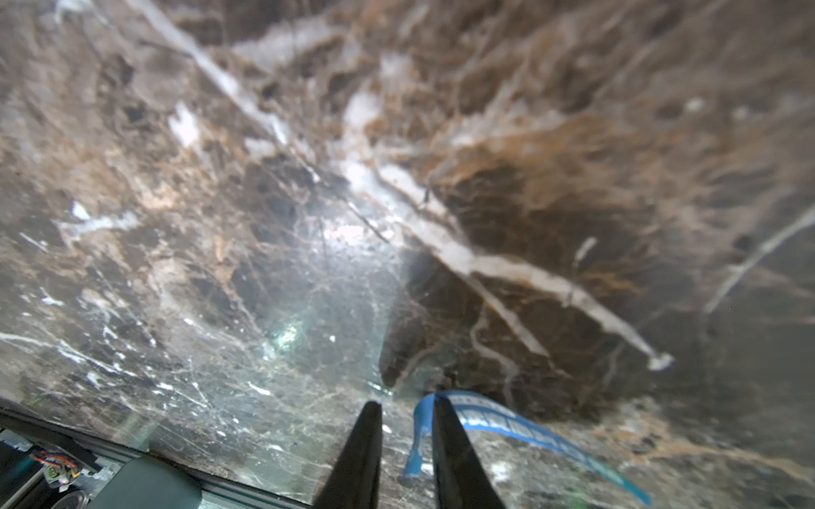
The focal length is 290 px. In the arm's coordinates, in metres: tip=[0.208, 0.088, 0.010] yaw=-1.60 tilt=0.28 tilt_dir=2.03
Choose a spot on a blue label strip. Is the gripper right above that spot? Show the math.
Blue label strip: pixel (482, 416)
Spot straight below the gripper: (411, 401)
Error right in the picture ≈ 0.024 m
Error up in the picture ≈ 0.010 m (as if seen from straight overhead; perspective puts the point's pixel below the landing spot)
Picture right, in the arm's axes = (cos(yaw), sin(yaw)) = (cos(-1.60), sin(-1.60)) = (-0.029, -1.000)
Picture up, in the arm's axes = (-sin(yaw), cos(yaw)) = (1.000, -0.029)
Move = error right * picture right + error up * picture up = 0.024 * (-0.029, -1.000) + 0.010 * (1.000, -0.029) = (0.009, -0.024) m
New position = tip + move = (0.208, 0.088) + (0.009, -0.024) = (0.217, 0.064) m
Distance to move = sqrt(0.009^2 + (-0.024)^2) = 0.026 m
Lined up (within 0.02 m)? 0.026 >= 0.02, so no
